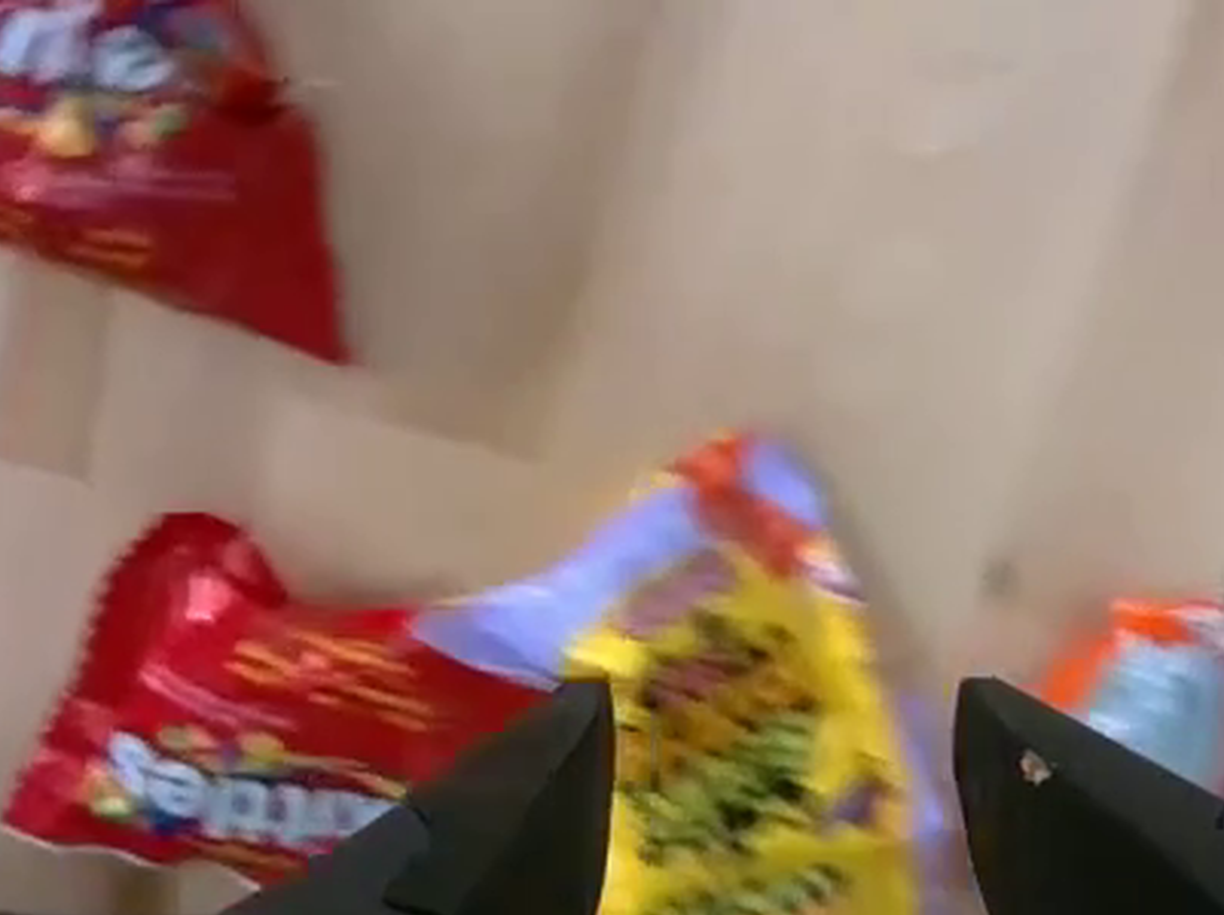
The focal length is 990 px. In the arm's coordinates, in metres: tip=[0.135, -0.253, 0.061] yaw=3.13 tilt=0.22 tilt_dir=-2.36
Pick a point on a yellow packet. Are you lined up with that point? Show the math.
Yellow packet: pixel (746, 760)
Spot straight below the gripper: (728, 628)
Error right in the image ~ 0.003 m
Error up in the image ~ -0.022 m
Image right, in the arm's axes = (cos(yaw), sin(yaw)) = (cos(3.13), sin(3.13)) = (-1.000, 0.012)
Image up, in the arm's axes = (-sin(yaw), cos(yaw)) = (-0.012, -1.000)
Move = error right * image right + error up * image up = 0.003 * (-1.000, 0.012) + (-0.022) * (-0.012, -1.000) = (-0.003, 0.022) m
Goal = tip + move = (0.135, -0.253) + (-0.003, 0.022) = (0.132, -0.231) m
Length of the move = sqrt((-0.003)**2 + 0.022**2) = 0.022 m
Lined up (within 0.02 m)? 0.022 >= 0.02, so no
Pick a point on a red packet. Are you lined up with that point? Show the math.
Red packet: pixel (212, 733)
Spot straight below the gripper: (728, 628)
Error right in the image ~ -0.081 m
Error up in the image ~ -0.017 m
Image right, in the arm's axes = (cos(yaw), sin(yaw)) = (cos(3.13), sin(3.13)) = (-1.000, 0.012)
Image up, in the arm's axes = (-sin(yaw), cos(yaw)) = (-0.012, -1.000)
Move = error right * image right + error up * image up = -0.081 * (-1.000, 0.012) + (-0.017) * (-0.012, -1.000) = (0.081, 0.016) m
Goal = tip + move = (0.135, -0.253) + (0.081, 0.016) = (0.216, -0.237) m
Length of the move = sqrt(0.081**2 + 0.016**2) = 0.083 m
Lined up (within 0.02 m)? 0.083 >= 0.02, so no
